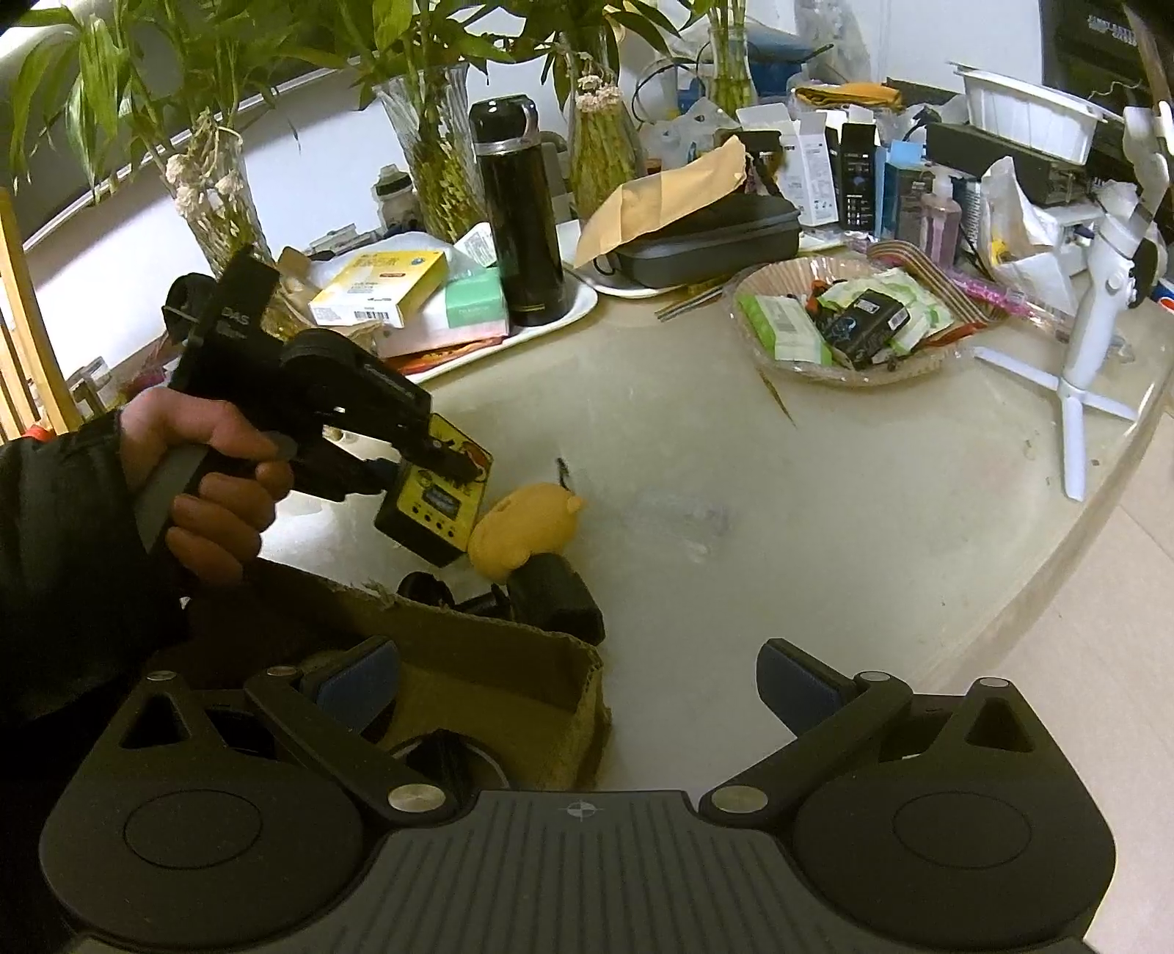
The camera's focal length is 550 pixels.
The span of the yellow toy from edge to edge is 1.4 inches.
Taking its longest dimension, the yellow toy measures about 2.8 inches.
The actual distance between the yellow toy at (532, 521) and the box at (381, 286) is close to 12.7 inches.
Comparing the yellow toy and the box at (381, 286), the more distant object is the box.
